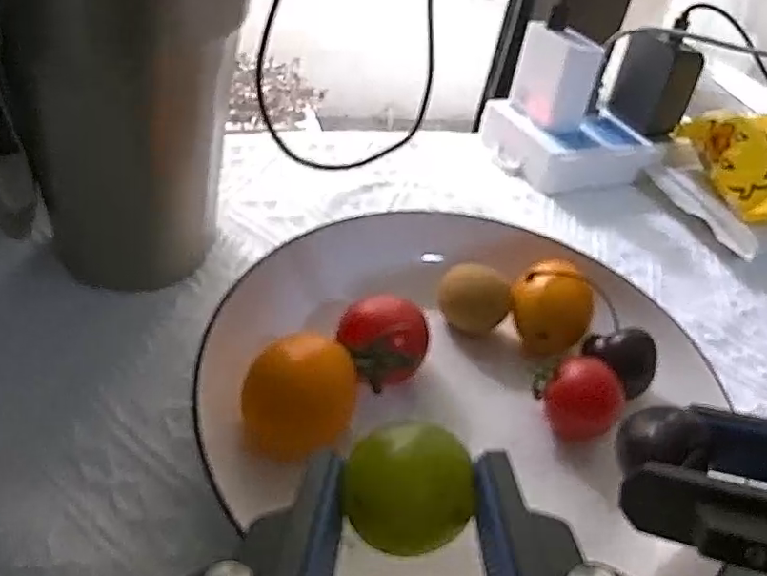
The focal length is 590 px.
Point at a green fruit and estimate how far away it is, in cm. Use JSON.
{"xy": [407, 488], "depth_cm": 10.9}
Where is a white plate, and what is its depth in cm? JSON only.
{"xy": [681, 343], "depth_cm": 20.8}
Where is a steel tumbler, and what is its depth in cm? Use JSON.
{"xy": [129, 81], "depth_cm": 15.3}
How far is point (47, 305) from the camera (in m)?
0.20
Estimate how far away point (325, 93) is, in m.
1.66
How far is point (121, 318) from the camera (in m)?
0.20
